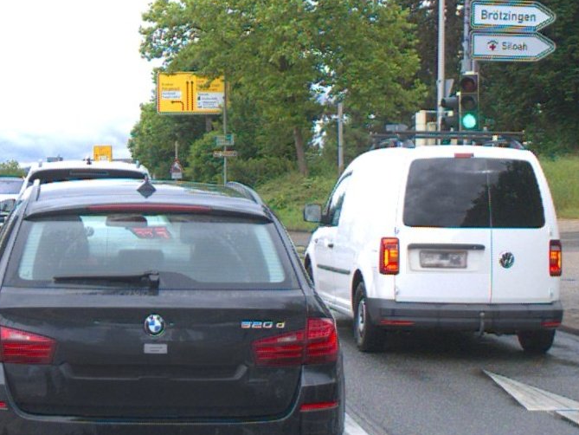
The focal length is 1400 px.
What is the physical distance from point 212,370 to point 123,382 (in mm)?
363

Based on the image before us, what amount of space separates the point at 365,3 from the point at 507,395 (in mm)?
46299

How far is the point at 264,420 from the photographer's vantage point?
18.5 feet

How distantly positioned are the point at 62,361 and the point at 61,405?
167mm

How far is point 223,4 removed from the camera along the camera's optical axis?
54288 millimetres

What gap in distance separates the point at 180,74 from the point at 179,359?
65.0 m

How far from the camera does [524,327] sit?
40.6 ft

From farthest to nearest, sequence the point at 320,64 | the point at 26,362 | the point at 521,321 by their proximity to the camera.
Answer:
the point at 320,64 → the point at 521,321 → the point at 26,362

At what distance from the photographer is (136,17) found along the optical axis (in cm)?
5864

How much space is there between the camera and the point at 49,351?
18.4 feet

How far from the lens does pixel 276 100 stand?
5639 cm

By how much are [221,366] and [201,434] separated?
11.6 inches

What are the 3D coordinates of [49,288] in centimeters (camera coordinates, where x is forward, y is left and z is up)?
(558, 96, -27)

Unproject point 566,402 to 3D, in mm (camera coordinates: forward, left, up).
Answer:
(9997, -1895, -1211)

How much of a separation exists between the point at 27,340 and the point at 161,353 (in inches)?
21.4

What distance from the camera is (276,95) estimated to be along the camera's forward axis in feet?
183

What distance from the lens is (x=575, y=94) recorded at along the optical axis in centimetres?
6221

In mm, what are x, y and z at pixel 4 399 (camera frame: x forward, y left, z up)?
(5517, 1135, -696)

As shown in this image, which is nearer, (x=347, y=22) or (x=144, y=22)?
(x=347, y=22)

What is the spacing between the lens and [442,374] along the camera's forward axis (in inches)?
463

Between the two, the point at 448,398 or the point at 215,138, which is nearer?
the point at 448,398

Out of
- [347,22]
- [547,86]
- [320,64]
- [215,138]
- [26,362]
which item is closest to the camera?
[26,362]
